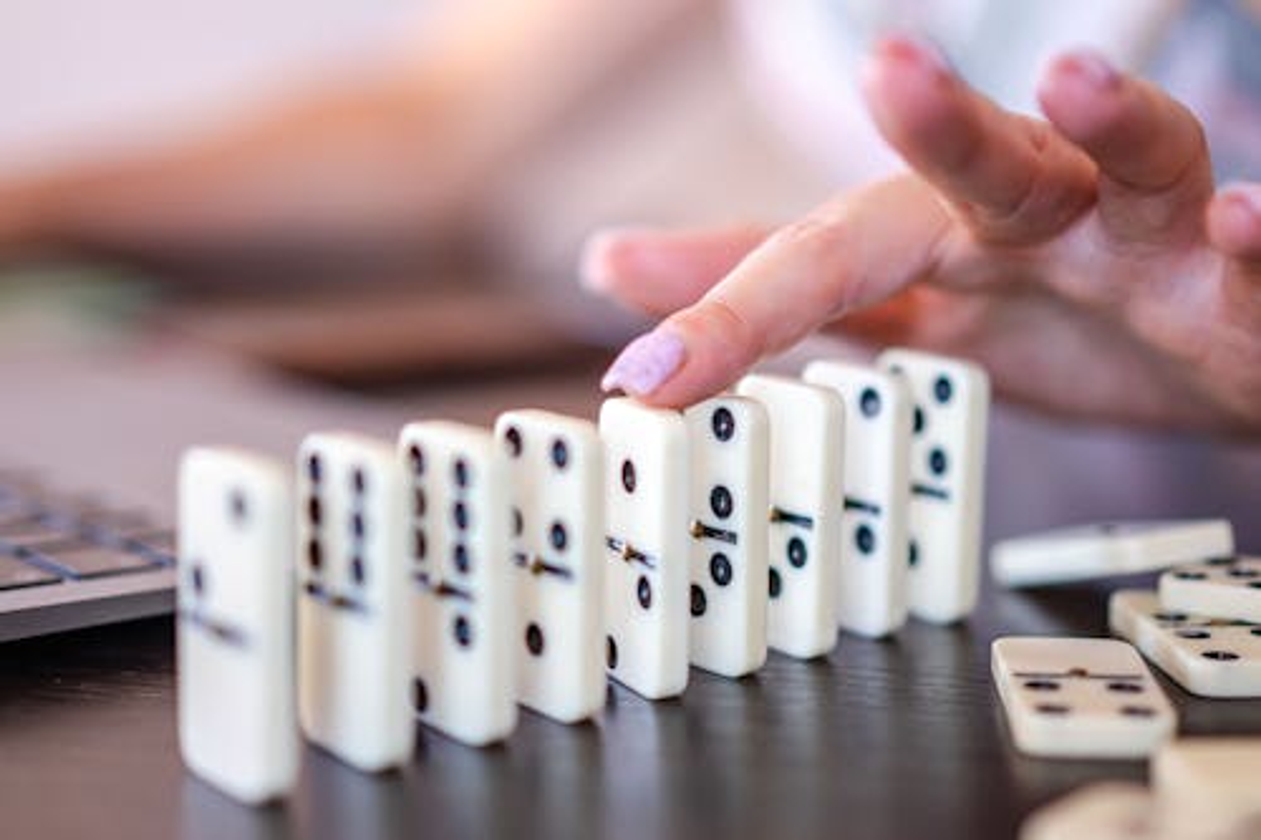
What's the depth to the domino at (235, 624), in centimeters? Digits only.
32.0

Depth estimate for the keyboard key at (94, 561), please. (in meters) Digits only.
0.389

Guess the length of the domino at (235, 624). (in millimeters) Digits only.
44

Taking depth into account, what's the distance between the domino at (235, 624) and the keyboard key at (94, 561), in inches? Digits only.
3.0

